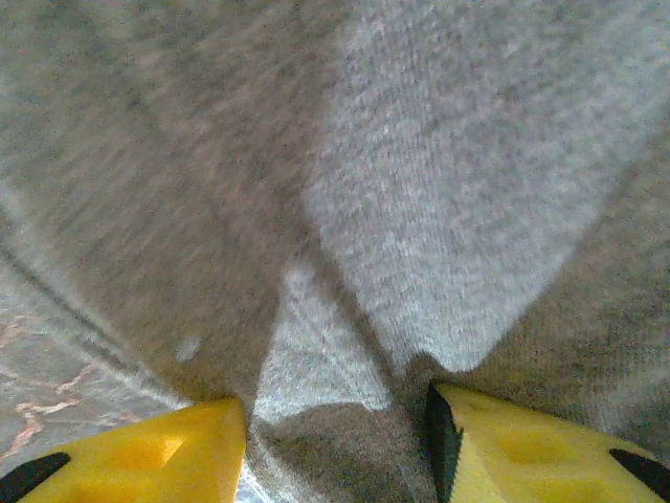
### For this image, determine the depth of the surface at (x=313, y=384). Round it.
About 10 cm.

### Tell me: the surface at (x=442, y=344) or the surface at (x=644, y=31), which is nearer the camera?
The surface at (x=644, y=31).

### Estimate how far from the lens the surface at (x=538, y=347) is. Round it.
About 9 cm.

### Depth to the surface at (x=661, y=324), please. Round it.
About 9 cm.

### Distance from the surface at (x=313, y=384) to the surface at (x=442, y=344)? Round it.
About 3 cm.

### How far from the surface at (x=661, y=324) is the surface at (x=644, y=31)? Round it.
About 6 cm.

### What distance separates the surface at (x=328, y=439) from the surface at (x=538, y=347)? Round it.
About 6 cm.

